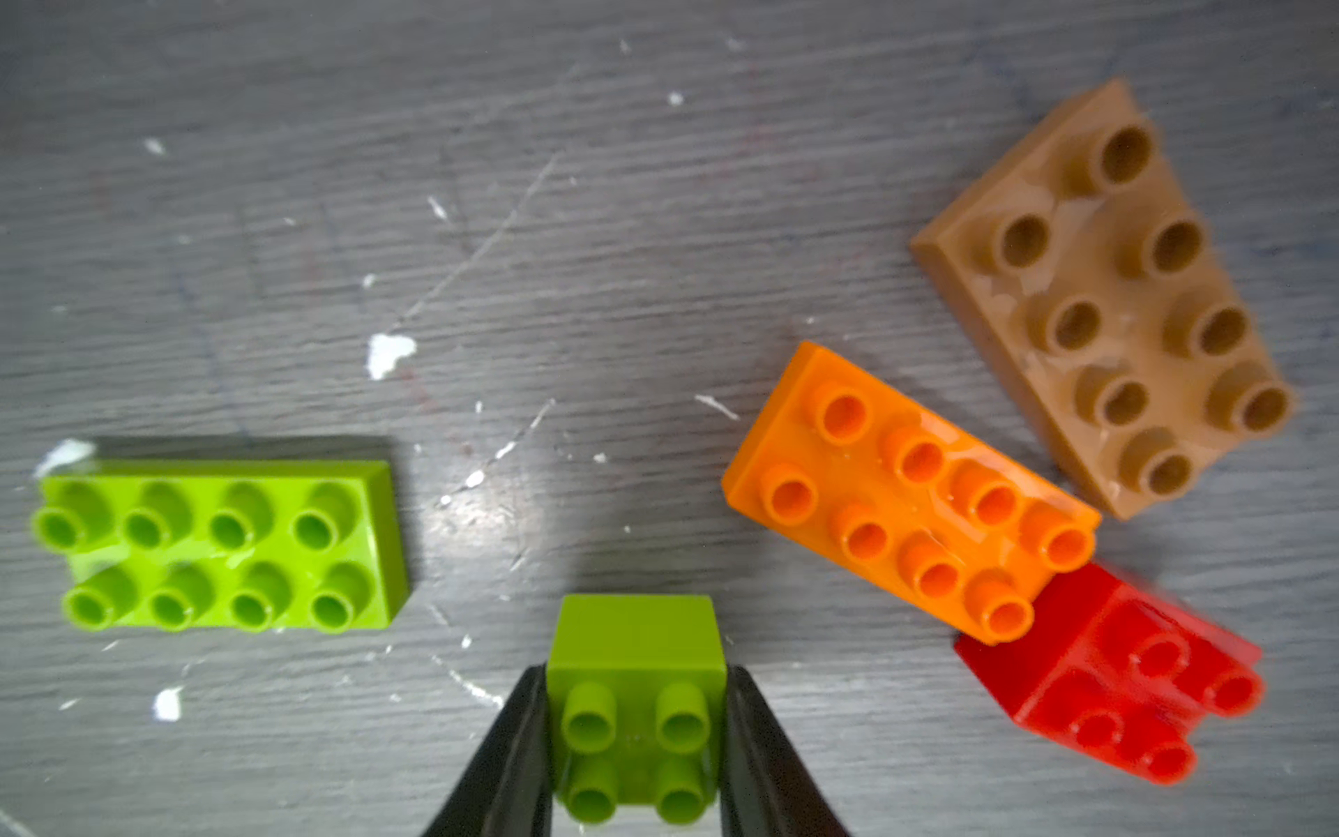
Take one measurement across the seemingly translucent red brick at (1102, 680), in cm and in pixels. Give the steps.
Real size ≈ 2.9 cm
Endpoints: (1069, 747), (1147, 593)
Size in pixels = √((1147 − 1069)² + (747 − 593)²) = 173 px
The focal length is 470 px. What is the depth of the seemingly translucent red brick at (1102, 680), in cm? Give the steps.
Depth = focal length × real size ÷ size in pixels = 470 × 2.9 ÷ 173 = 7.9 cm
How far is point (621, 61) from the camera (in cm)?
7.4
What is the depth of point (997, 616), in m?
0.088
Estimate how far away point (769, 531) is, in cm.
9.6
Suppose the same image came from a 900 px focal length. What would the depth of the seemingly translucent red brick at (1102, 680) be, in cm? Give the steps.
Depth = focal length × real size ÷ size in pixels = 900 × 2.9 ÷ 173 = 15.1 cm
